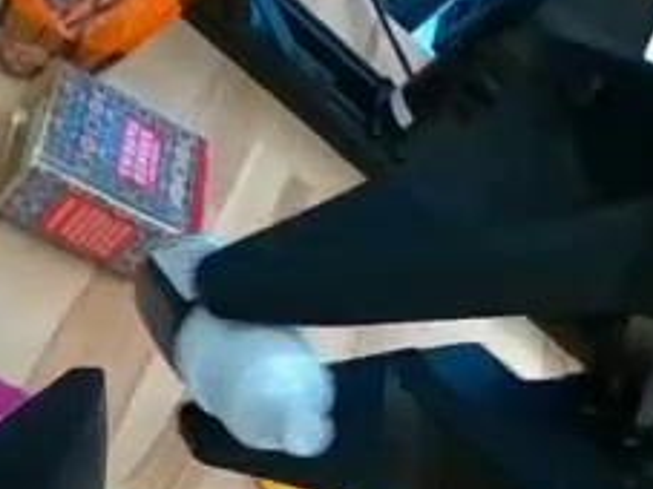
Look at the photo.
### What is the depth value of the surface at (320, 395)? Use a full sentence.
The distance from the camera to the surface at (320, 395) is 4.7 inches.

### Camera distance of the surface at (4, 130)? Use a full sentence.
From the lens, the surface at (4, 130) is about 16.0 inches away.

### How far does the surface at (487, 251) lie from the point of view of this shot? Use a full sentence.
The depth of the surface at (487, 251) is 5.2 inches.

### distance camera the surface at (21, 185)
Use a full sentence.
The estimated depth of the surface at (21, 185) from the camera is 14.3 inches.

